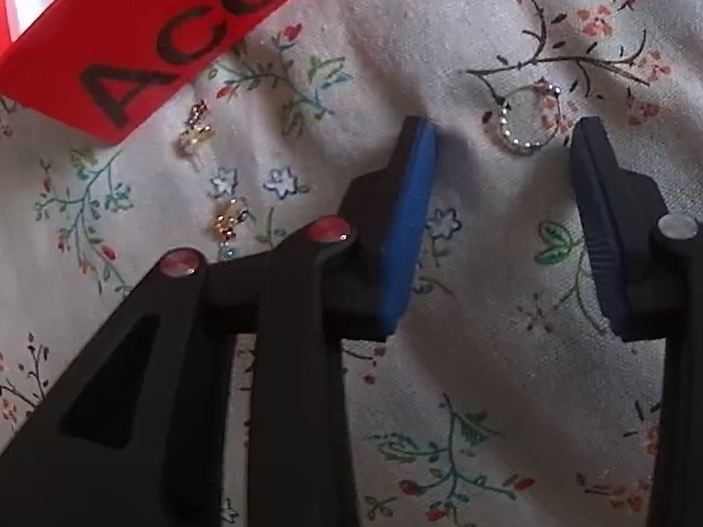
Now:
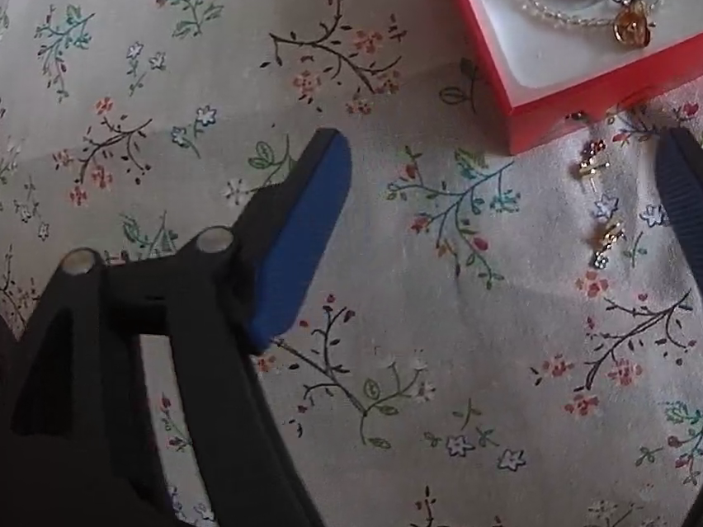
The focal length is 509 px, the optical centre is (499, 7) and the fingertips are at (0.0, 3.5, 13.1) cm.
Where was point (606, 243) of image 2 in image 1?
[225, 229]
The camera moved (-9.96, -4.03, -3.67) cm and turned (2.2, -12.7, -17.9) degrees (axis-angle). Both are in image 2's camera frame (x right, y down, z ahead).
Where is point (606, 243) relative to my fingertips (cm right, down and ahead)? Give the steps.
Same point in image 1: (225, 229)
Lens distortion: too large to triangulate
Depth by eye ≈ 16.2 cm
Right of the camera ≈ 3.7 cm
Down from the camera ≈ 8.3 cm
From the fingertips = (right, down, depth) − fingertips = (3.7, 8.3, 16.2) − (0.0, 3.5, 13.1) = (3.7, 4.8, 3.1) cm
Between the fingers? no
